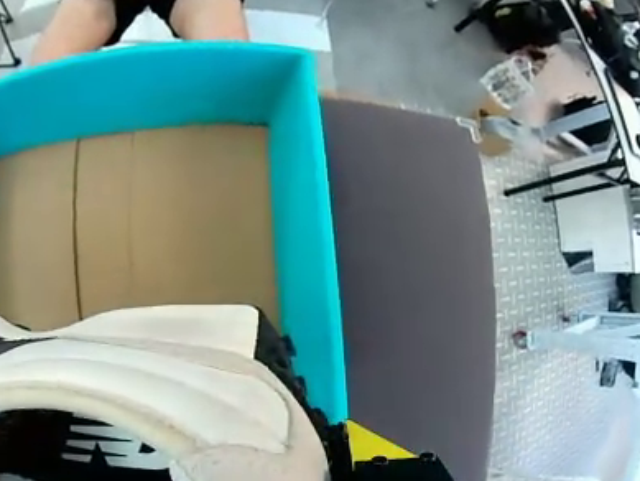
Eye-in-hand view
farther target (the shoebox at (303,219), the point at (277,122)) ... point at (277,122)
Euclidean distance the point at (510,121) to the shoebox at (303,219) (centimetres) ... 142
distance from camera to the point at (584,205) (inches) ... 60
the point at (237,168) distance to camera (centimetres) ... 35
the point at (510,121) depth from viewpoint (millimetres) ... 1290
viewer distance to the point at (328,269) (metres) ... 0.23
